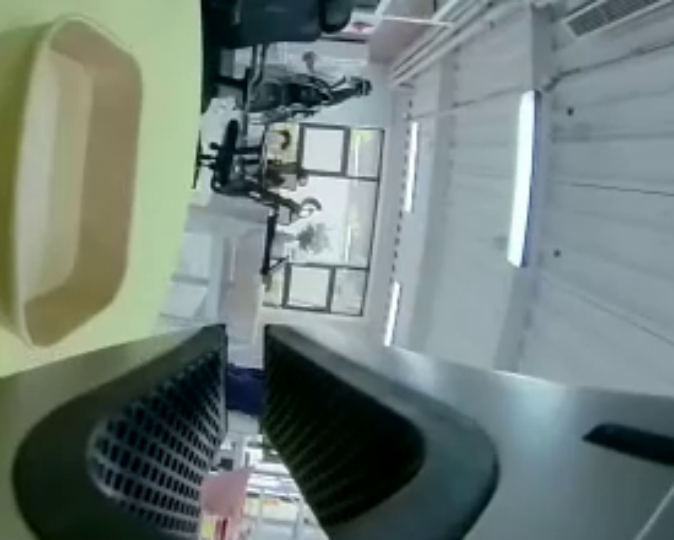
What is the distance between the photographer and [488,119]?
382.8 cm

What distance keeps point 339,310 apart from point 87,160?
496.9 cm

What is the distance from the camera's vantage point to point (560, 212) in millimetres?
2895

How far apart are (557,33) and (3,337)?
146.75 inches

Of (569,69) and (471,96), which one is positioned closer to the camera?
(569,69)

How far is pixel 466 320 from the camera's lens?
13.960 ft

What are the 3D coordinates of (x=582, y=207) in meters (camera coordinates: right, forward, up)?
(1.825, 2.645, 0.358)

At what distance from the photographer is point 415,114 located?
4.66 metres

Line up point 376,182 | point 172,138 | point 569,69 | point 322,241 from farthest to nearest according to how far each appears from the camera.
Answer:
1. point 376,182
2. point 569,69
3. point 322,241
4. point 172,138

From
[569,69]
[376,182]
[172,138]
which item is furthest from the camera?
[376,182]

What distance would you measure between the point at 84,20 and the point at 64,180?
4.87 inches

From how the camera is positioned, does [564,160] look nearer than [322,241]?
No

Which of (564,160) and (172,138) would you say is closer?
(172,138)

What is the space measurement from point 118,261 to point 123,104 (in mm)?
115

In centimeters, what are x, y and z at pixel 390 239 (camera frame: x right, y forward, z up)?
(71.2, 503.4, 38.9)

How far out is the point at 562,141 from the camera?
109.22 inches

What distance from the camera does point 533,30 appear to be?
2.61 meters

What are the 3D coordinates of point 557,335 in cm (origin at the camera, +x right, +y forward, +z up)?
(170.6, 292.4, -56.2)

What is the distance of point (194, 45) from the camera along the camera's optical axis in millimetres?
429

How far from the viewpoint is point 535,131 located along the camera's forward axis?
8.327ft

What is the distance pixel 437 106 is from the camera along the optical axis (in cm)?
452.7

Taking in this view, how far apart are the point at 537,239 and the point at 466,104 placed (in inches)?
79.15

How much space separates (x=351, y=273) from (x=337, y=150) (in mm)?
1627
